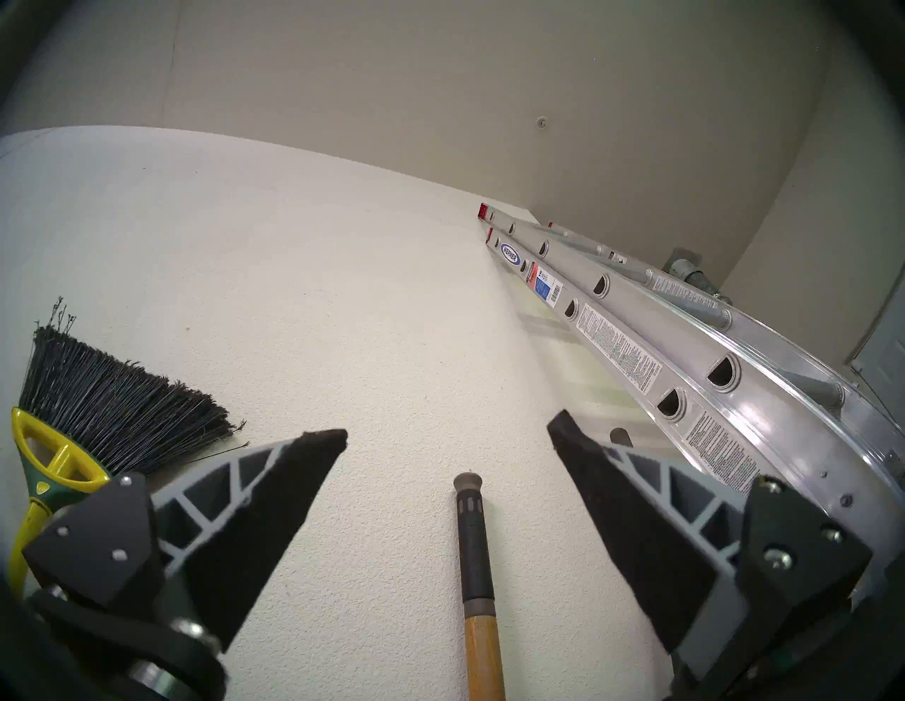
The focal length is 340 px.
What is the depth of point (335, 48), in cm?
148.2
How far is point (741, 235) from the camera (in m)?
2.238
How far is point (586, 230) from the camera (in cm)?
220.9
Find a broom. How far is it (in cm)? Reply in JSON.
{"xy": [111, 393], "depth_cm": 40.8}
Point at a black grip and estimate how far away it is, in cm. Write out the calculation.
Location: (469, 507)
Opposite edges: (465, 488), (478, 598)
Apparent span = sqrt((478 - 465)^2 + (598 - 488)^2) = 111 px
Actual span: about 13.6 cm
Depth = focal length * actual span / apparent span = 340 * 13.6 / 111 = 41.7 cm
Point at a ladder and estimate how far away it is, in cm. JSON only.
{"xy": [743, 400], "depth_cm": 33.6}
